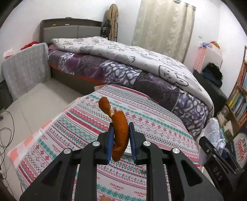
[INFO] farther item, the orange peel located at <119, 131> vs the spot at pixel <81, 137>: the spot at pixel <81, 137>
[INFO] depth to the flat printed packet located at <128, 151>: 0.259 metres
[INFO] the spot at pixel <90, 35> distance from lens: 1.619 metres
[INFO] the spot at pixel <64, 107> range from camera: 0.710 metres
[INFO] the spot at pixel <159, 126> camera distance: 0.362 metres
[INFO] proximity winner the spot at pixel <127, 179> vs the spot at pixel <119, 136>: the spot at pixel <119, 136>
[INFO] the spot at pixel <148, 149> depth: 0.069 metres
